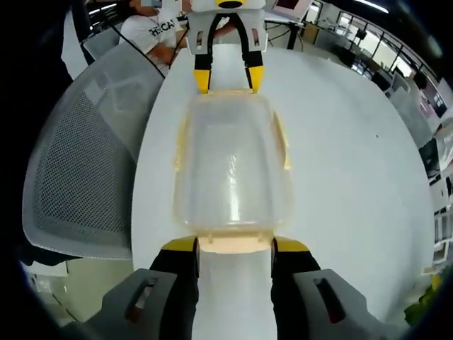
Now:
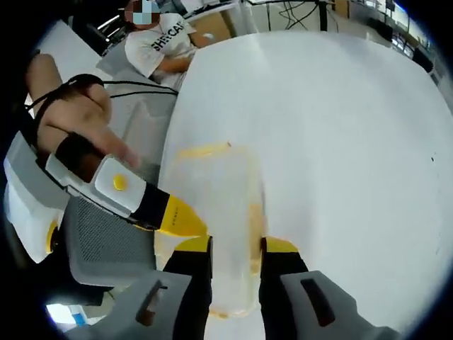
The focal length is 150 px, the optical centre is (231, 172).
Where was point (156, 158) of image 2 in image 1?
[140, 122]
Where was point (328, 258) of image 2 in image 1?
[313, 190]
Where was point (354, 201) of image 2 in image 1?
[319, 149]
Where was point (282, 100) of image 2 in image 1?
hidden
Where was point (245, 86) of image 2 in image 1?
[228, 76]
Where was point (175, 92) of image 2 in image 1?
[162, 75]
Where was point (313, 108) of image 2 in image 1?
[280, 94]
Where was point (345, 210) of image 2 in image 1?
[314, 154]
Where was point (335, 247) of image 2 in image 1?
[315, 181]
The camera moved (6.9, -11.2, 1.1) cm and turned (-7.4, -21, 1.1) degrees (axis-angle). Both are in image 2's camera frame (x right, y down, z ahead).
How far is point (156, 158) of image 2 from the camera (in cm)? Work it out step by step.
Same point in image 1: (140, 122)
Lens distortion: too large to triangulate
Estimated depth: about 29.5 cm
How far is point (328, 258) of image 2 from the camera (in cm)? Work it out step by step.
Same point in image 1: (313, 190)
Lens distortion: too large to triangulate
Estimated depth: about 14.2 cm
